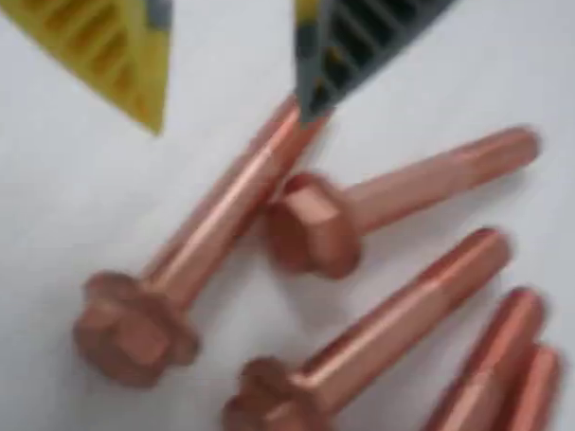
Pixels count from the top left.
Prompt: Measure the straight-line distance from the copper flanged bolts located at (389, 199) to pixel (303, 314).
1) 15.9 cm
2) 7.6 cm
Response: 2

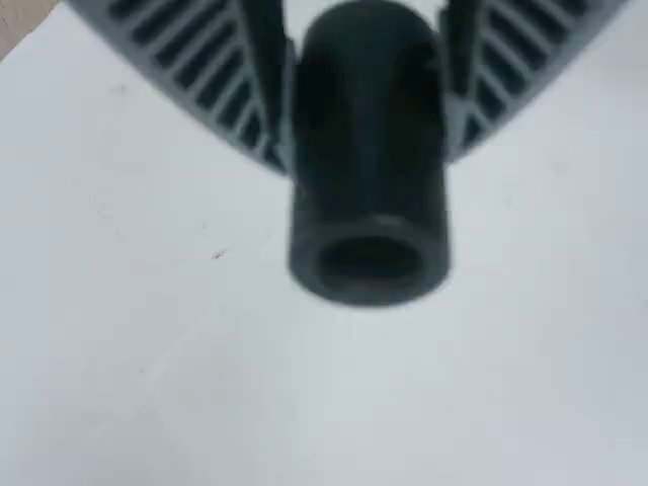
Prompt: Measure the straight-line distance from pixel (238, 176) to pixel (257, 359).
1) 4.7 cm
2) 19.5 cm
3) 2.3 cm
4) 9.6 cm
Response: 4

